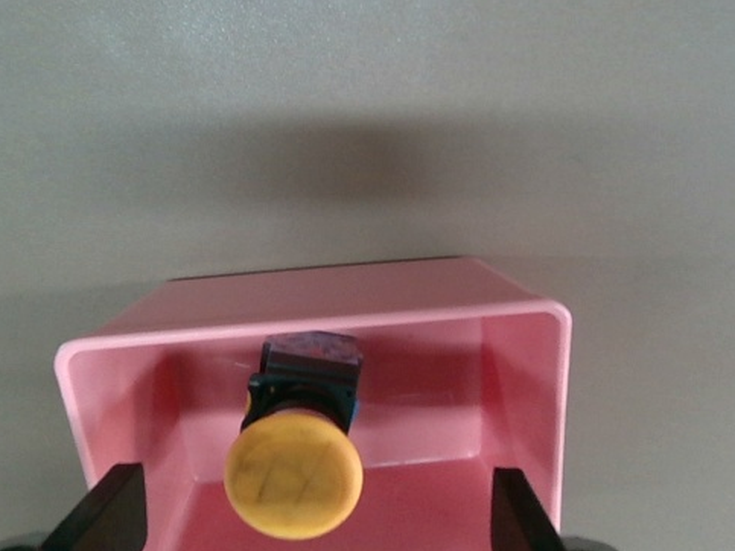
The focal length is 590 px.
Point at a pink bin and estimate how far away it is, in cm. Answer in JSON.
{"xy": [461, 385], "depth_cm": 25.2}
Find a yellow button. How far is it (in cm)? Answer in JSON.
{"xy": [292, 471], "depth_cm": 16.3}
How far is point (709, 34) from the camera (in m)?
0.217
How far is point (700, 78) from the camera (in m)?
0.221
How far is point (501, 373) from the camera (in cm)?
22.6
